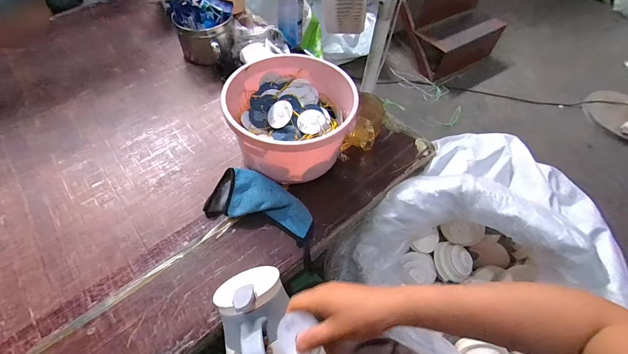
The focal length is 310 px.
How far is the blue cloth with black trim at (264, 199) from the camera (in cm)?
52.8
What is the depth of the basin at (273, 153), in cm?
58.0
